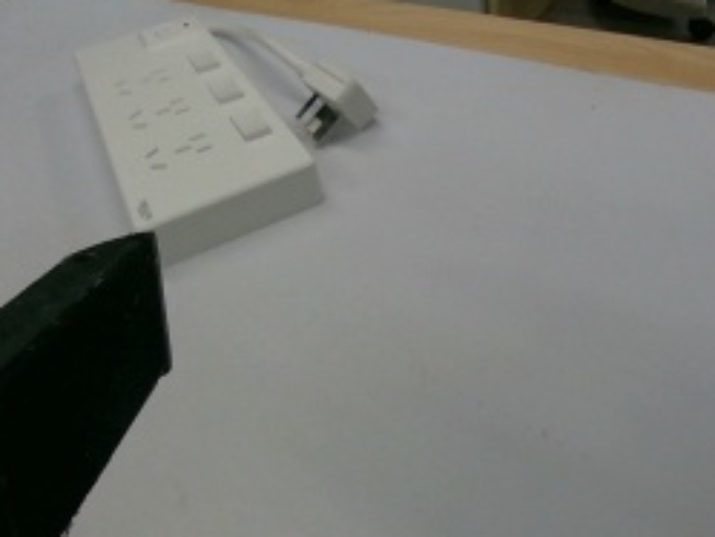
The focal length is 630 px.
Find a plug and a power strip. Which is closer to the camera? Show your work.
Plug: pixel (340, 110), depth ≈ 33.2 cm
Power strip: pixel (211, 162), depth ≈ 29.7 cm
Comparison: 29.7 < 33.2
Closer to the camera: power strip
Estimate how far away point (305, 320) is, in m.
0.250
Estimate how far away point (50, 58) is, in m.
0.468
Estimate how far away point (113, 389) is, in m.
0.079
